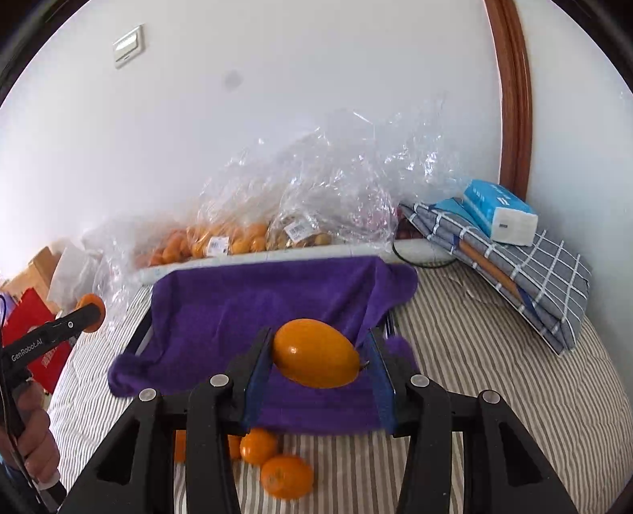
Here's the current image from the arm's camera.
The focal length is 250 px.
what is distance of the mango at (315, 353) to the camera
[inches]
3.9
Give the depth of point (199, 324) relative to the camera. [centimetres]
30.5
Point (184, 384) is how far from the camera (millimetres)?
227
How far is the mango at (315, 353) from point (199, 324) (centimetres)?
26.5
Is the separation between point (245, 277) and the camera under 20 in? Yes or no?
Yes
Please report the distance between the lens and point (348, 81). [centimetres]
36.7
